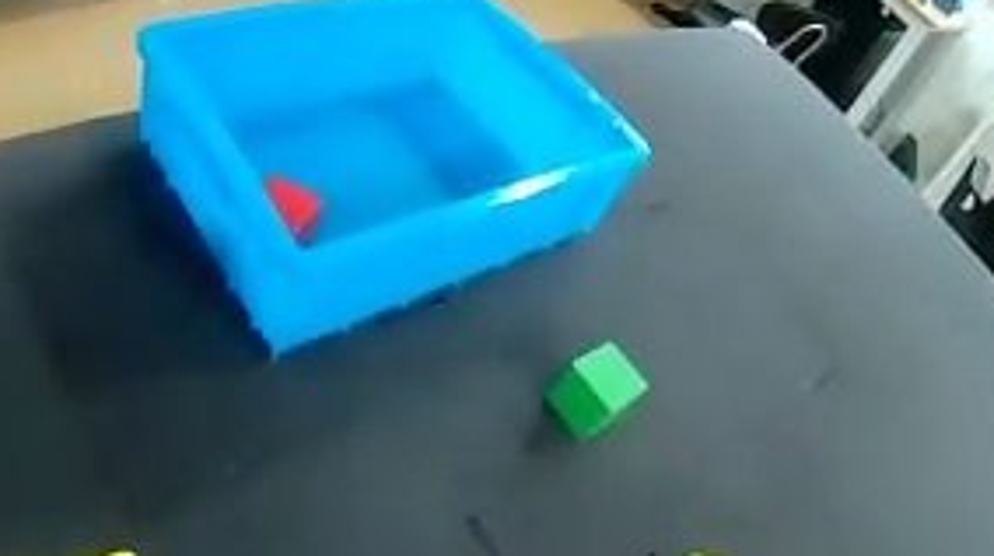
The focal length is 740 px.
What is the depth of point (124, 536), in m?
0.251
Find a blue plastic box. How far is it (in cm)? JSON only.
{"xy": [456, 152], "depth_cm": 44.2}
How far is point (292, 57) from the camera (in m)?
0.394
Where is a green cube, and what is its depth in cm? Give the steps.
Pixel: (603, 386)
Opposite edges: (560, 420), (628, 360)
Size in the image = sqrt((628 - 560)**2 + (420 - 360)**2) = 91 px
True size ~ 4.3 cm
Depth = focal length * true size / size in the image = 740 * 4.3 / 91 = 35.0 cm
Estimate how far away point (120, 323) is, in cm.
30.8
